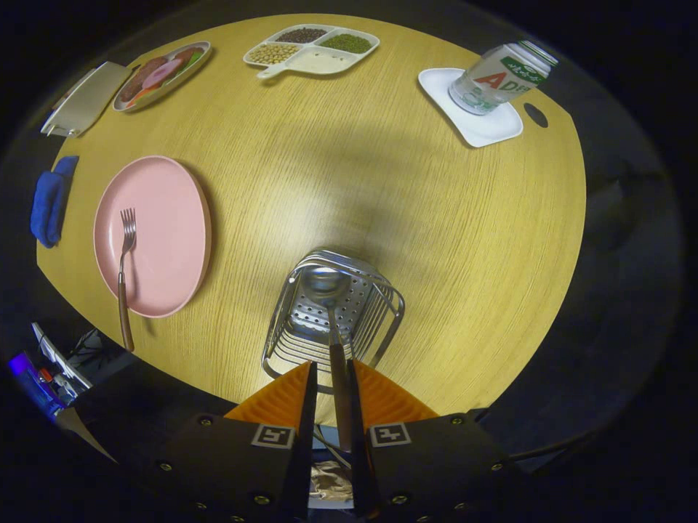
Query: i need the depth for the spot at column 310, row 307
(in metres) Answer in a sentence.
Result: From where the picture was taken, the spot at column 310, row 307 is about 0.233 m away.
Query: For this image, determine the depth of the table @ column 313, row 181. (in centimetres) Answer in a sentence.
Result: The range from the camera to the table @ column 313, row 181 is 21.9 cm.
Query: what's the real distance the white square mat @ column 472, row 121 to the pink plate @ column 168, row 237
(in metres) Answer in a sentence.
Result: Measured point to point, the white square mat @ column 472, row 121 and the pink plate @ column 168, row 237 are 0.388 m apart.
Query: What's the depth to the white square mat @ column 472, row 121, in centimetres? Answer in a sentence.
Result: The distance from the camera to the white square mat @ column 472, row 121 is 20.7 cm.
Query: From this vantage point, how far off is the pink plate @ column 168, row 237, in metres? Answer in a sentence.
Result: The pink plate @ column 168, row 237 sits 0.214 m from the camera.
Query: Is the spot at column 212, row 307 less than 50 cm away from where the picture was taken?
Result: Yes.
